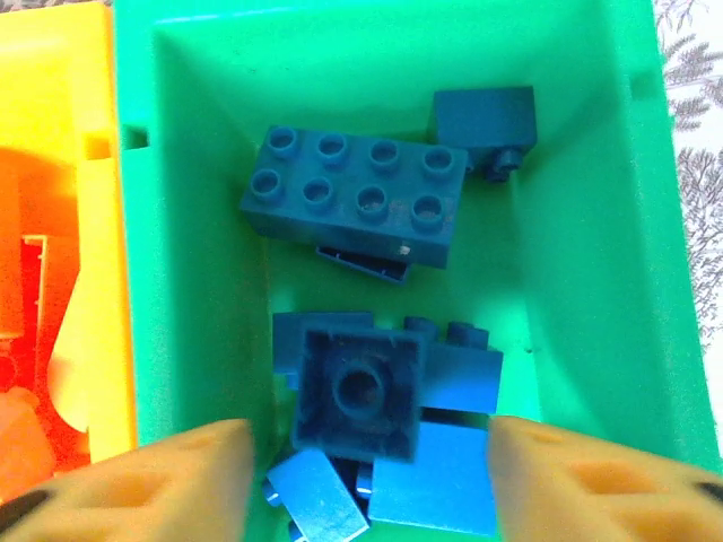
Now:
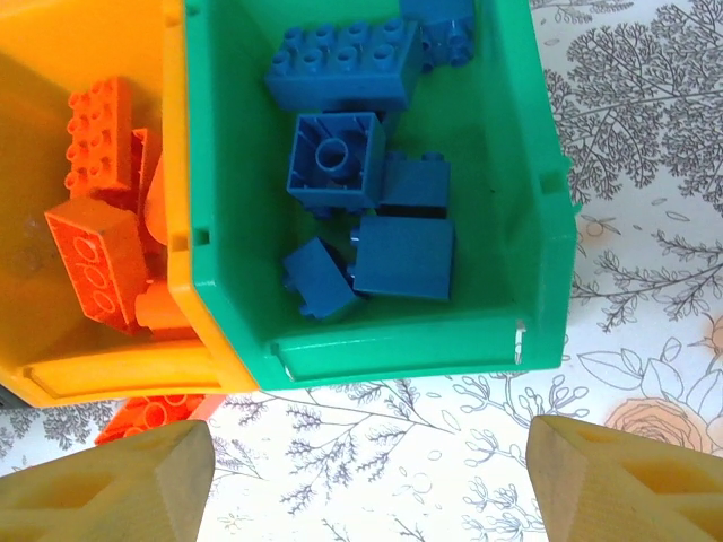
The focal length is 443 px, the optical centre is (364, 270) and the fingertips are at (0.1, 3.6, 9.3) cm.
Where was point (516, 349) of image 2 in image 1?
out of view
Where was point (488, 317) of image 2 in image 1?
out of view
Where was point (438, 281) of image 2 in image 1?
[483, 518]
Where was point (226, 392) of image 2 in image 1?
out of view
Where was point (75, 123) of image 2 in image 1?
out of view
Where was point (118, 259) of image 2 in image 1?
[5, 475]
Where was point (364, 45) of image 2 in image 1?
[393, 179]
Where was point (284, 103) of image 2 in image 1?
[264, 232]
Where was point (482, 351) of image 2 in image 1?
out of view
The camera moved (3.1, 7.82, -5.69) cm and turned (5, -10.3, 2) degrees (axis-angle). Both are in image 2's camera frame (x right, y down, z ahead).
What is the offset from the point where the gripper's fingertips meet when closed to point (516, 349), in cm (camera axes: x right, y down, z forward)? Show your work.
In image 1: out of view, so can't triangulate
Estimated depth ~ 16.0 cm
Right of the camera = (x - centre x) * depth / focal length = (516 - 364) * 16.0 / 443 = 5.5 cm
Down from the camera = (y - centre y) * depth / focal length = (349 - 270) * 16.0 / 443 = 2.9 cm
From the fingertips = (right, down, depth) - fingertips = (5.5, 2.9, 16.0) - (0.1, 3.6, 9.3) = (5.4, -0.7, 6.7) cm
Would closing now pinch that exact spot? no
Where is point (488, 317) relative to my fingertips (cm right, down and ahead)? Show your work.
In image 1: out of view, so can't triangulate
Estimated depth ~ 15.6 cm
Right of the camera = (x - centre x) * depth / focal length = (488 - 364) * 15.6 / 443 = 4.4 cm
Down from the camera = (y - centre y) * depth / focal length = (317 - 270) * 15.6 / 443 = 1.7 cm
From the fingertips = (right, down, depth) - fingertips = (4.4, 1.7, 15.6) - (0.1, 3.6, 9.3) = (4.3, -1.9, 6.3) cm
Would closing now pinch that exact spot? no
